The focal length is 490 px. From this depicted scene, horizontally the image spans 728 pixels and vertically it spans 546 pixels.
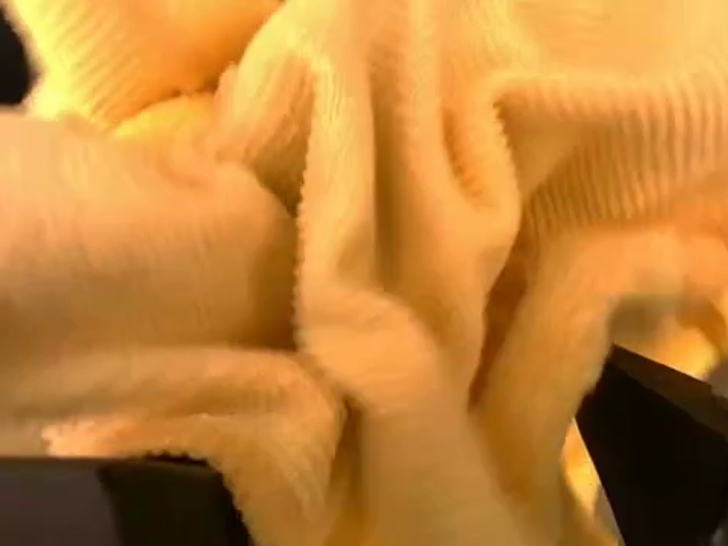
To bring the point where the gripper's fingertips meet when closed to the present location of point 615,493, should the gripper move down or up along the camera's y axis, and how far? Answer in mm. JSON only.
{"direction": "down", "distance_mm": 19}

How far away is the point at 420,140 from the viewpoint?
0.239ft

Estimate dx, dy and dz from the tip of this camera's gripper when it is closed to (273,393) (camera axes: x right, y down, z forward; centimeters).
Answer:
(-3.3, -0.3, -3.8)

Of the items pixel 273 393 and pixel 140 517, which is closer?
pixel 140 517

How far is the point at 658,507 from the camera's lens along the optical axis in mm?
69

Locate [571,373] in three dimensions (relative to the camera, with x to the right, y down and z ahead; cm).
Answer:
(3.3, 1.6, 7.6)

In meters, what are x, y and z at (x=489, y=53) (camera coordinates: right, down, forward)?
(0.020, -0.034, 0.075)

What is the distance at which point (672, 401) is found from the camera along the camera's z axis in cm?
6.7

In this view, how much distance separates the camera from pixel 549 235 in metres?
0.083

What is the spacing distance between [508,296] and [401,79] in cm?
4.0

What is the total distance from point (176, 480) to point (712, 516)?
0.208 ft

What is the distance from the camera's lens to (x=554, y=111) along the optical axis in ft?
0.240

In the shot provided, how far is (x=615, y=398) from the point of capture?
0.081 metres

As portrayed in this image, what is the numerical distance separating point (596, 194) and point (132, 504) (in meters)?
0.076

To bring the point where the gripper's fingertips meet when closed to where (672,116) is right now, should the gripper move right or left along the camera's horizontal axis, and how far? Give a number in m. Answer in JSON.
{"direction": "right", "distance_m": 0.026}

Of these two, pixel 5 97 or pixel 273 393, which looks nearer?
pixel 273 393

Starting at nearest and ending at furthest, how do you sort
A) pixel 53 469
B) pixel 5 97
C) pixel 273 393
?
pixel 53 469 → pixel 273 393 → pixel 5 97

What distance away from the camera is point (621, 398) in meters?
0.079

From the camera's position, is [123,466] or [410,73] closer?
[123,466]

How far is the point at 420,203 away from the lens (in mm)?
73

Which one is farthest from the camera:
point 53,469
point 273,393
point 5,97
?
point 5,97

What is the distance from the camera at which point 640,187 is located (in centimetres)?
7.7

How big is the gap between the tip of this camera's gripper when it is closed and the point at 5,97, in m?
0.204

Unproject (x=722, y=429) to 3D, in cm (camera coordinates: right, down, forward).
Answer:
(4.6, 2.0, 5.9)

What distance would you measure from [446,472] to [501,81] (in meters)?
0.058
